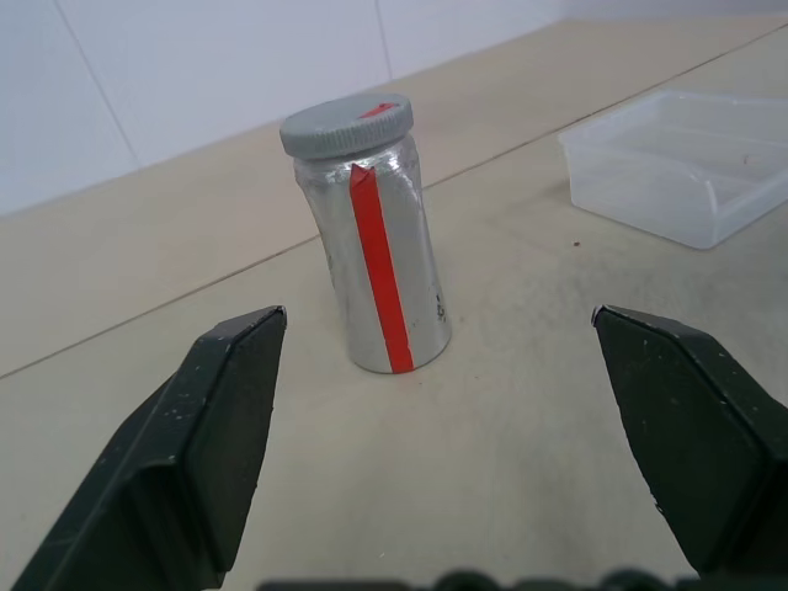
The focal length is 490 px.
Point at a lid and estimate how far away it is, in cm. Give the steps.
Position in the image: (346, 123)
Edges: (283, 142), (412, 110)
Size in the image = √((412 − 283)² + (142 − 110)²) = 133 px
True size ≈ 4.5 cm
Depth = focal length × true size / size in the image = 490 × 4.5 / 133 = 16.6 cm
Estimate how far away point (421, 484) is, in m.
0.154
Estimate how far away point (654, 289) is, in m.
0.212
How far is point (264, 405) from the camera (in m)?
0.090
